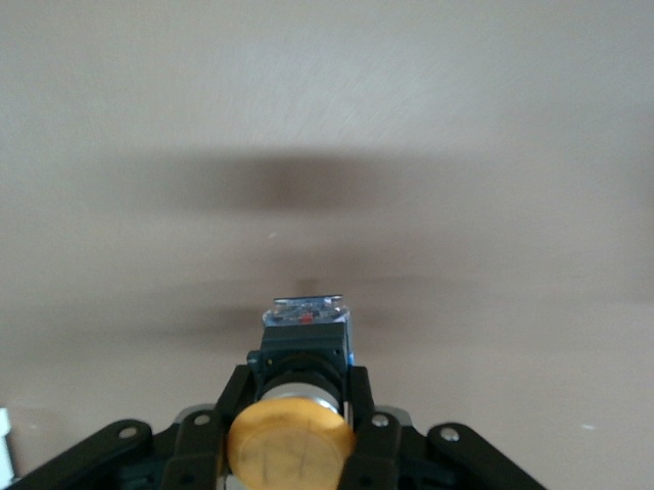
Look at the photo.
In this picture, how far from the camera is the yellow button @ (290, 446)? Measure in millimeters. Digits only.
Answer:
111
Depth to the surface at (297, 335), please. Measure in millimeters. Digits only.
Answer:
152
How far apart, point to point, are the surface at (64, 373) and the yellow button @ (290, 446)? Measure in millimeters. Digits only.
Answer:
186
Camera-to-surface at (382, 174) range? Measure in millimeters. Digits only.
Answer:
203
